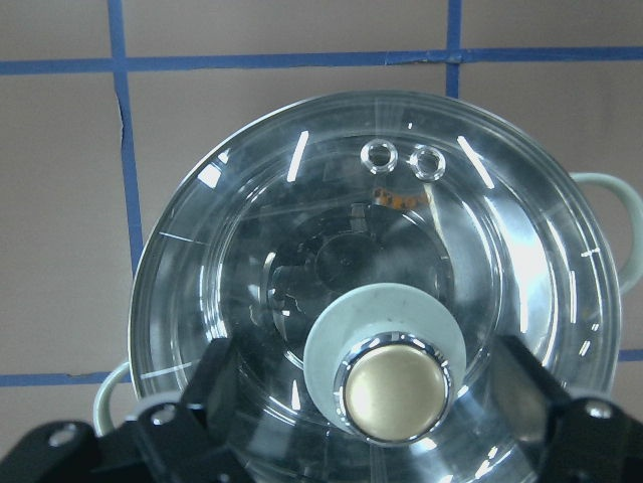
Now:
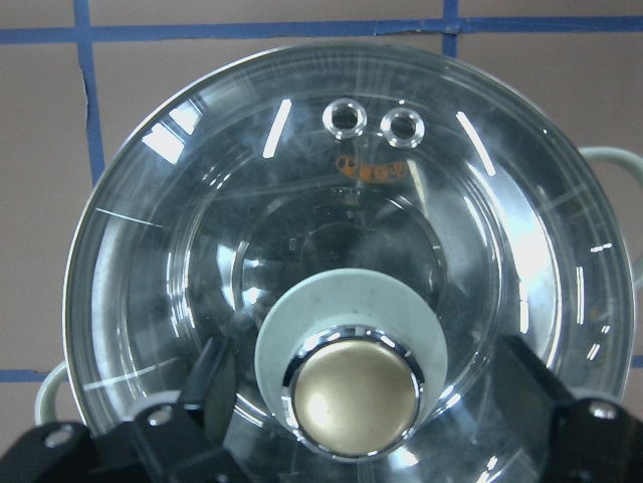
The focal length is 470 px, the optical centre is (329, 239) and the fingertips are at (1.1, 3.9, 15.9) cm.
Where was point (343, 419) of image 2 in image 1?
[386, 411]
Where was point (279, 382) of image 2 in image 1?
[329, 382]
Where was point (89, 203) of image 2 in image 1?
[155, 227]
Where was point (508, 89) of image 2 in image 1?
[513, 127]
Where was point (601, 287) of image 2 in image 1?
[591, 288]
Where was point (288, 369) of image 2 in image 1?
[339, 371]
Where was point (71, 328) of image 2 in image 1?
[135, 337]
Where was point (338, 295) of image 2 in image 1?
[375, 306]
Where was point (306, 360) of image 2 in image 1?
[354, 363]
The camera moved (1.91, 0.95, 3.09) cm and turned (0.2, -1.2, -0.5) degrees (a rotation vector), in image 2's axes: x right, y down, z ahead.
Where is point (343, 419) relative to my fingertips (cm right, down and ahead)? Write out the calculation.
In image 1: (386, 411)
Lens distortion: small
Without the rotation = (386, 411) rotated by (-0.2, 1.2, 0.5) degrees = (395, 414)
Shift in x = 395 - 343 = 52 px
Pixels from centre = 395 - 329 = 66 px
Depth = (focal length · move right - pixels from centre · move ahead) / shift = (470 · 1.91 - 66 · 3.09) / 52 = (897.7 - 203.94) / 52 = 693.76 / 52 = 13.3 cm
Right of the camera = (x - centre x) · depth / focal length = (343 - 329) · 13.3 / 470 = 0.4 cm
Down from the camera = (y - centre y) · depth / focal length = (419 - 239) · 13.3 / 470 = 5.1 cm
Offset = (right, down, depth) - fingertips = (0.4, 5.1, 13.3) - (1.1, 3.9, 15.9) = (-0.7, 1.2, -2.6) cm
Would closing now pinch that exact spot? maybe
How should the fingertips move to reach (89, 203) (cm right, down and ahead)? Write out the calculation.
In image 1: (155, 227)
Lens distortion: small
Without the rotation = (155, 227) rotated by (-0.2, 1.2, 0.5) degrees = (166, 227)
Shift in x = 166 - 89 = 77 px
Pixels from centre = 166 - 329 = -163 px
Depth = (focal length · move right - pixels from centre · move ahead) / shift = (470 · 1.91 - (-163) · 3.09) / 77 = (897.7 - (-503.67)) / 77 = 1401.37 / 77 = 18.2 cm
Right of the camera = (x - centre x) · depth / focal length = (89 - 329) · 18.2 / 470 = -9.3 cm
Down from the camera = (y - centre y) · depth / focal length = (203 - 239) · 18.2 / 470 = -1.4 cm
Offset = (right, down, depth) - fingertips = (-9.3, -1.4, 18.2) - (1.1, 3.9, 15.9) = (-10.4, -5.3, 2.3) cm
Would closing now pinch that exact spot? no
